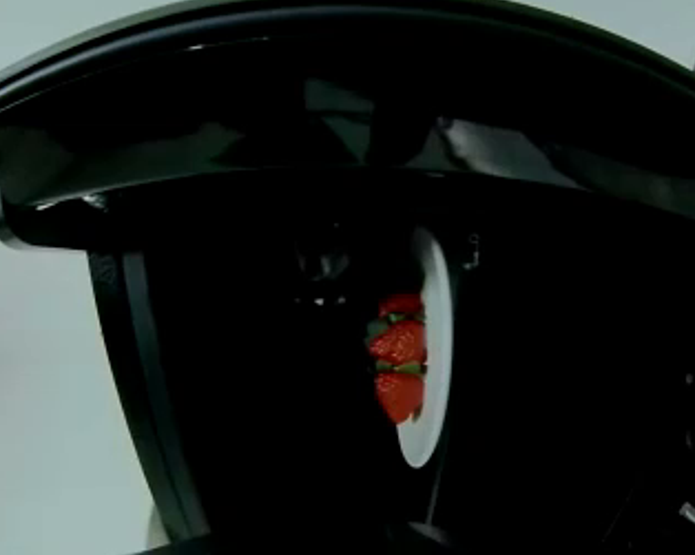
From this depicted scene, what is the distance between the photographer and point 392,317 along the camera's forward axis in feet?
0.689

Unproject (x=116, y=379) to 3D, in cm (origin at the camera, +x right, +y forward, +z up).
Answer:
(-11.8, 14.4, -4.6)

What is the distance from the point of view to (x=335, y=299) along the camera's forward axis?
0.642 ft

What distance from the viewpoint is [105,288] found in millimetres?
137

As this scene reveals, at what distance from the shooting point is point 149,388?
144 millimetres

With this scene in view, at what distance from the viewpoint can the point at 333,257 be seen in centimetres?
17.2

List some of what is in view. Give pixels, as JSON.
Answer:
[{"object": "strawberry plate", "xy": [432, 401]}]

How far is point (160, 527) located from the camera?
0.164 meters

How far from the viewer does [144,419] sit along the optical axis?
14.6cm

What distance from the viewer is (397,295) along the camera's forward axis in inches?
8.44
